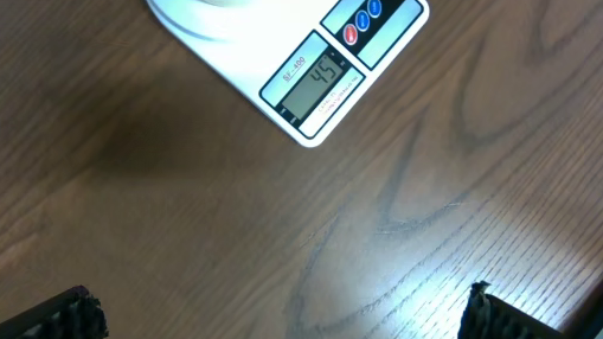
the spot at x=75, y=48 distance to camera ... 31.3 cm
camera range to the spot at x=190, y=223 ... 30.7 cm
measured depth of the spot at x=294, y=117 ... 29.9 cm
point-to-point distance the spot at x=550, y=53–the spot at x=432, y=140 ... 12.3 cm
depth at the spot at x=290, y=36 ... 29.8 cm
